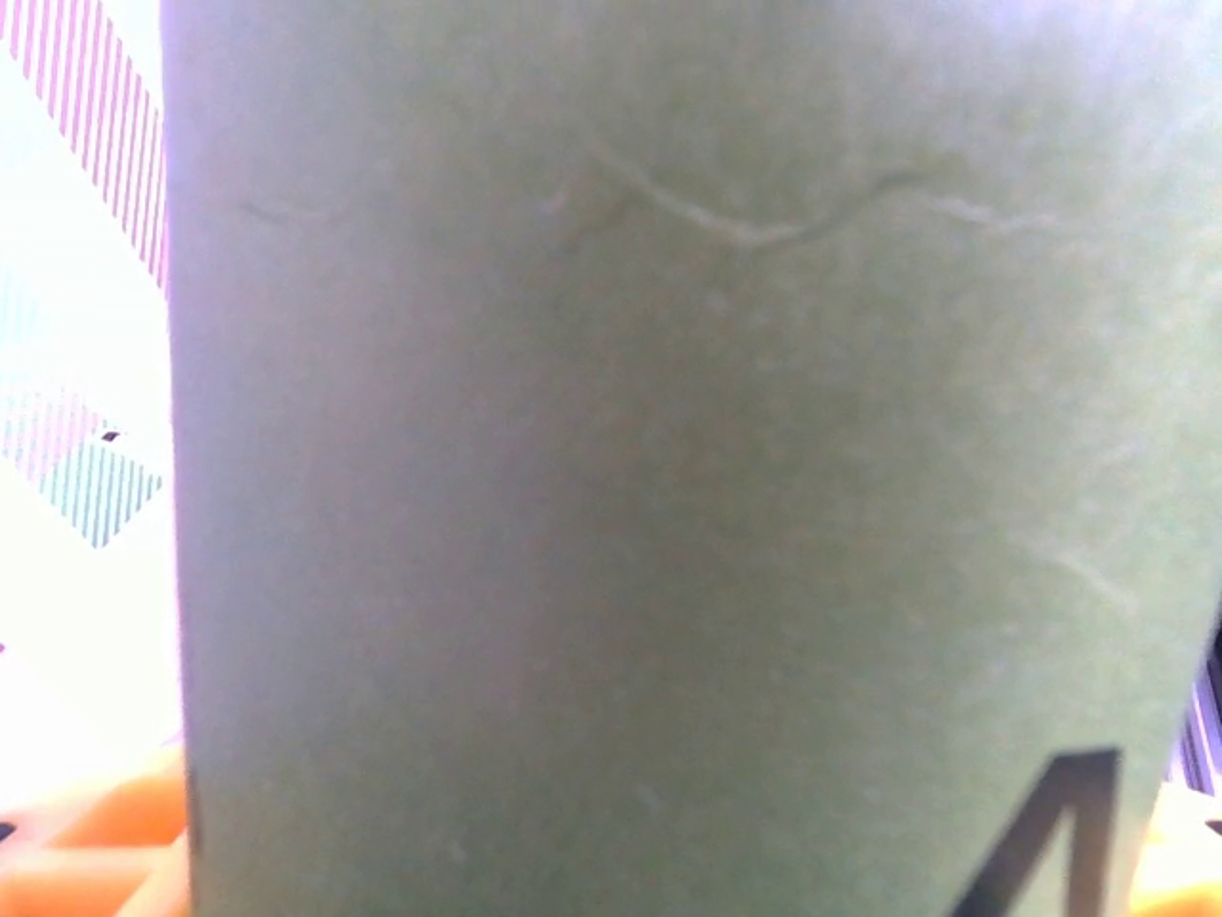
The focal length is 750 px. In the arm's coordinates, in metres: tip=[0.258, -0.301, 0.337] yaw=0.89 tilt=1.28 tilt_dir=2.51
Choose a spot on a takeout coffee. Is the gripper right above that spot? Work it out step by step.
Takeout coffee: at (667, 476)
Going straight down, the gripper lands at: (606, 744)
Gap right in the picture ~ 0.012 m
Gap up in the picture ~ -0.012 m (measured parallel to the ground, though from here the point appears above the landing spot)
Picture right, in the arm's axes = (cos(yaw), sin(yaw)) = (cos(0.89), sin(0.89)) = (0.629, 0.777)
Picture up, in the arm's axes = (-sin(yaw), cos(yaw)) = (-0.777, 0.629)
Move = gap right * picture right + gap up * picture up = 0.012 * (0.629, 0.777) + (-0.012) * (-0.777, 0.629) = (0.017, 0.002) m
Target = tip + move = (0.258, -0.301) + (0.017, 0.002) = (0.275, -0.299) m
Length of the move = sqrt(0.017**2 + 0.002**2) = 0.017 m
Lined up (within 0.02 m)? 0.017 < 0.02, so yes
